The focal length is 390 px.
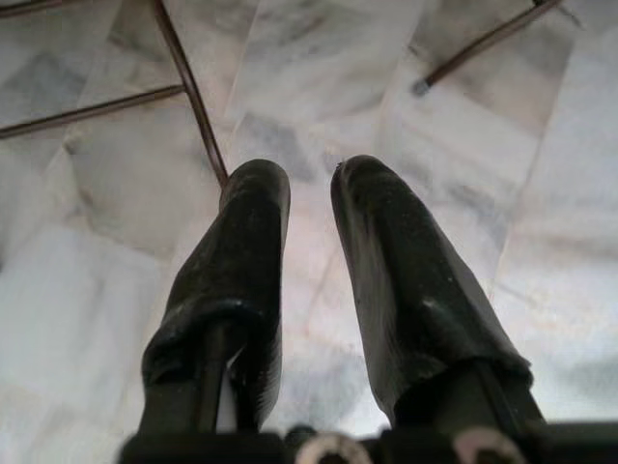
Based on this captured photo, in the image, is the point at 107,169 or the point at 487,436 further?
the point at 107,169

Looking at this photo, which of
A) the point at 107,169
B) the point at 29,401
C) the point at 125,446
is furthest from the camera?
the point at 107,169

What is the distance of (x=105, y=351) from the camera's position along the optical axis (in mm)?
677

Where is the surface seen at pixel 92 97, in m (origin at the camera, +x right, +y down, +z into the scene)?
(-0.455, -0.271, 0.846)

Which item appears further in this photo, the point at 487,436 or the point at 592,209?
the point at 592,209

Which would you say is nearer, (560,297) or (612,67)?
(560,297)

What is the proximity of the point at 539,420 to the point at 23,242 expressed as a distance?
91.1 cm

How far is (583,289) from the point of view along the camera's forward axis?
682 mm

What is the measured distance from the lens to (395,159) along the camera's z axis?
766mm

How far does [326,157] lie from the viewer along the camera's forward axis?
772 millimetres

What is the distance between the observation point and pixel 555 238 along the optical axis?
0.71 meters

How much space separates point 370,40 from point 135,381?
2.660 feet

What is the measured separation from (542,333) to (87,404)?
2.552 ft

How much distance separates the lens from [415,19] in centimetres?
85.9

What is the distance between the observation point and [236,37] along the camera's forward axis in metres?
0.87

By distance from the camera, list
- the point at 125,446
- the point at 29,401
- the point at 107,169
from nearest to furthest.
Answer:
the point at 125,446 → the point at 29,401 → the point at 107,169

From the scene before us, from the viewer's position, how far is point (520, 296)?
681 mm

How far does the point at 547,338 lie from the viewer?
2.174 ft

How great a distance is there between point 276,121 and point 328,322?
16.19 inches

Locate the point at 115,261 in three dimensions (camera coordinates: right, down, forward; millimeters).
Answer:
(-353, 71, 734)

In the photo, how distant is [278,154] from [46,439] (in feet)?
2.07

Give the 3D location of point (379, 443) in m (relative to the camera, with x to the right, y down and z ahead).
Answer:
(0.011, 0.033, 0.059)

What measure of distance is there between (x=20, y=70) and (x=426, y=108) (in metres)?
0.88
